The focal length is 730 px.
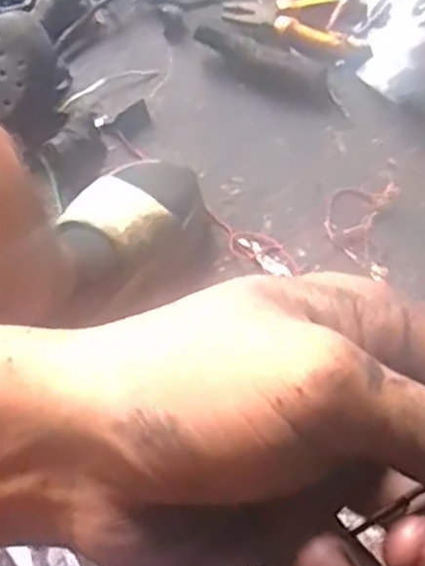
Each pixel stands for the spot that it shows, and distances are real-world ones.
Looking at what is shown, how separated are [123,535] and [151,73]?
0.711 m

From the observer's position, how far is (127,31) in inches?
32.80

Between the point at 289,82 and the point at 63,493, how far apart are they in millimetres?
697

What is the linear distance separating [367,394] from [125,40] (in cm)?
74.9

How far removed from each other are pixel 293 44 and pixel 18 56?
29.5 centimetres

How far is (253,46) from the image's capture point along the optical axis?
81.6 cm

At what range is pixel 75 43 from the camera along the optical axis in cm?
82.5

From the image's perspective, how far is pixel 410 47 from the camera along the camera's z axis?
31.68 inches

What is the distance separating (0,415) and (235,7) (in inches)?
29.44

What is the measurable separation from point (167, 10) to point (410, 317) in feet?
2.395

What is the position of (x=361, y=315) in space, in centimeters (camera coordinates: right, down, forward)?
(3.8, 0.9, 18.9)

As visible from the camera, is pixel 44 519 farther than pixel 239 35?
No

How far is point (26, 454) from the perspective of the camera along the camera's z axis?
173mm

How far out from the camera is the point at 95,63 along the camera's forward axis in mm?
823

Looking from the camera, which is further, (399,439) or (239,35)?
(239,35)

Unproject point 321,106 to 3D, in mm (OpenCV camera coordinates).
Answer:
(117, -190, 802)

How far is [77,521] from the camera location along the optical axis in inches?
6.85

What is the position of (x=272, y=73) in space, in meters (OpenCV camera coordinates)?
(0.065, -0.228, 0.808)

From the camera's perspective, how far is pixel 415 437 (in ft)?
0.525

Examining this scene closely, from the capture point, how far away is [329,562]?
0.159 meters
